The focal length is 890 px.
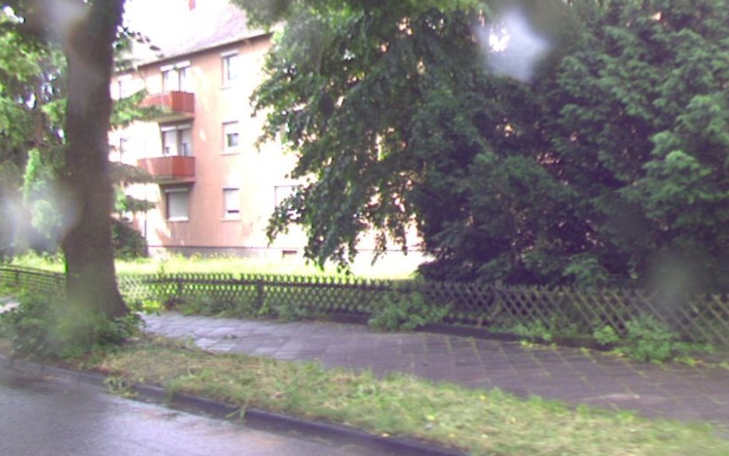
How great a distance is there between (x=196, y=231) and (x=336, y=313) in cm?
2726

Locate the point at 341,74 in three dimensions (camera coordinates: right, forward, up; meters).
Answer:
(-0.43, 18.32, 3.05)

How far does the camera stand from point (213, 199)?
39024 mm

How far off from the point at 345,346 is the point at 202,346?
1.86 m

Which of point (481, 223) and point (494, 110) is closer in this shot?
point (481, 223)

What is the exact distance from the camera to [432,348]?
430 inches

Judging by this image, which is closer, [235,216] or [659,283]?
[659,283]

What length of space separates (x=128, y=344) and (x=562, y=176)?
6.45 metres

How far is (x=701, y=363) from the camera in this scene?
9.04 meters

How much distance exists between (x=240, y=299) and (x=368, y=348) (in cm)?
479

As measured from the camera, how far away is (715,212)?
9481 mm

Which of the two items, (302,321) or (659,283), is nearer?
(659,283)

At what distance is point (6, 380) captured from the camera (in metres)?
11.2

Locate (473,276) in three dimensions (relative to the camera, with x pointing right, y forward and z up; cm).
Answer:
(180, 1423, -75)

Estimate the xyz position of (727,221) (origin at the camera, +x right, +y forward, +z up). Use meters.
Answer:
(4.02, 9.49, 0.07)

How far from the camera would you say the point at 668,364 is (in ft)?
30.2

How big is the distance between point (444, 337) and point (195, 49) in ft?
102

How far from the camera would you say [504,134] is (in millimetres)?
14695

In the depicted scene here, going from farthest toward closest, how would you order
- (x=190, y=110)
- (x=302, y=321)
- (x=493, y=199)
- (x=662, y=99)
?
(x=190, y=110), (x=302, y=321), (x=493, y=199), (x=662, y=99)

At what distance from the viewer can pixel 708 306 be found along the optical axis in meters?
9.14

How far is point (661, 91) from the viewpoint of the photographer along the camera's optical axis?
10472 mm

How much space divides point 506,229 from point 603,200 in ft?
5.72

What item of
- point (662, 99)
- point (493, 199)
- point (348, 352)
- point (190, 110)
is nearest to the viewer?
point (662, 99)
